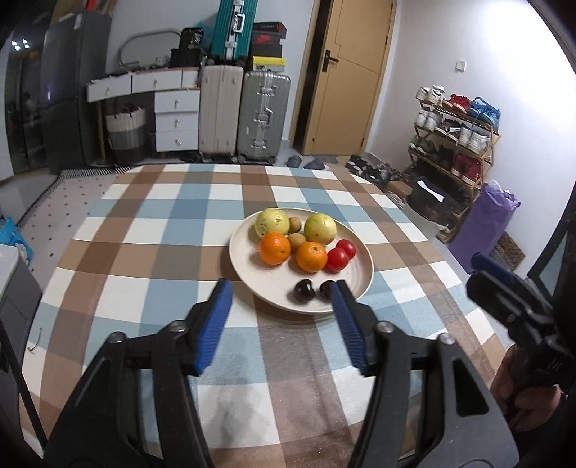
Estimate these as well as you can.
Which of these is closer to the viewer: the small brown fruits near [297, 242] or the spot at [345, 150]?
small brown fruits near [297, 242]
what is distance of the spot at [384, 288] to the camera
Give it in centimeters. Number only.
33.2
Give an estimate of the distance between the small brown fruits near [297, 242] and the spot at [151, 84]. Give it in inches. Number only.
77.8
